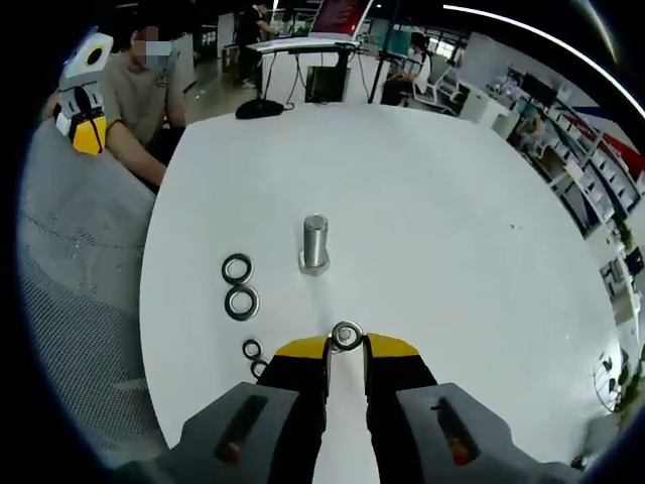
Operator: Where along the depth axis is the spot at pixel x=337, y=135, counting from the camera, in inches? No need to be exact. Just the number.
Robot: 15
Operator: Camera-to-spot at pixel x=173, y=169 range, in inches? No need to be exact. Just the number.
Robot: 11
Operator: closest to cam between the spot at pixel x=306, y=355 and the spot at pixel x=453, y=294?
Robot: spot at pixel x=306, y=355
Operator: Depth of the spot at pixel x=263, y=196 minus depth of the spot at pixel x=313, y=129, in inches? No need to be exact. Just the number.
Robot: -5
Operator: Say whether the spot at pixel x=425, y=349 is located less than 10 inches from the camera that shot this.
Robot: yes
